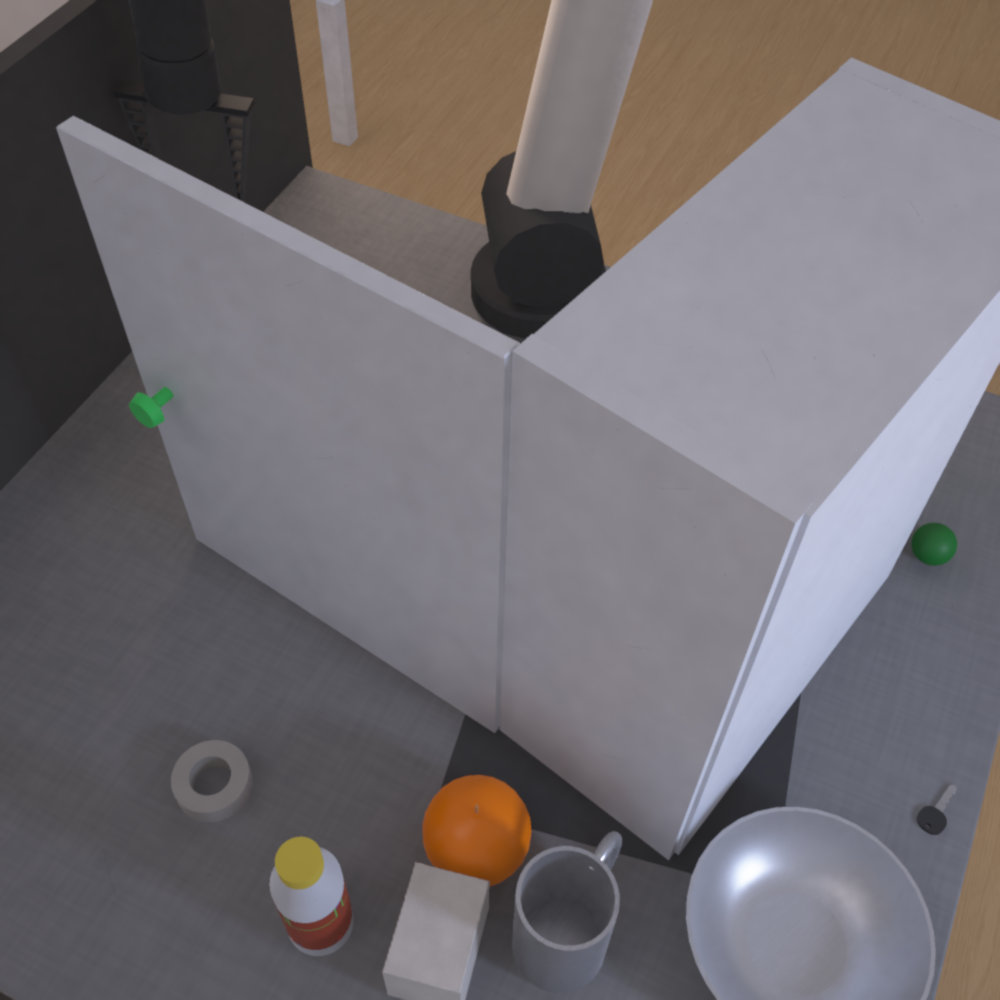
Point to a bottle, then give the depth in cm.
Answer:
(311,897), 75.0 cm

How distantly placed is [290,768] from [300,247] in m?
0.453

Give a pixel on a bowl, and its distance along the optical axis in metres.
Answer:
(807, 913), 0.848 metres

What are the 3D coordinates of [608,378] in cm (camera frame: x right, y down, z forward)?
(5.4, -6.1, 57.7)

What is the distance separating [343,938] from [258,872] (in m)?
0.086

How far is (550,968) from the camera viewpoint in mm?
771

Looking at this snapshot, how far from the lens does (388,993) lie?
810mm

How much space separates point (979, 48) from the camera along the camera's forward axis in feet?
10.250

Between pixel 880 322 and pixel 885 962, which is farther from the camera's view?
pixel 885 962

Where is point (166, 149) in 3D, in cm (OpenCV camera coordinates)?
(-32.1, -33.8, 111.5)

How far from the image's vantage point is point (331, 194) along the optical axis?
133.7 centimetres

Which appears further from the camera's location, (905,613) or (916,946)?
(905,613)

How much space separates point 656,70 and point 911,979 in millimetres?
2679

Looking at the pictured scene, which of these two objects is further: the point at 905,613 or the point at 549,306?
the point at 549,306

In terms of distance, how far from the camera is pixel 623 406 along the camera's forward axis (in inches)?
22.28

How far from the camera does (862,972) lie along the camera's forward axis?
0.822 meters

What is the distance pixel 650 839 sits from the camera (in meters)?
0.873

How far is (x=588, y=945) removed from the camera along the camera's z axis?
0.735 metres

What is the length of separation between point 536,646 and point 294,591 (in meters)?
0.279
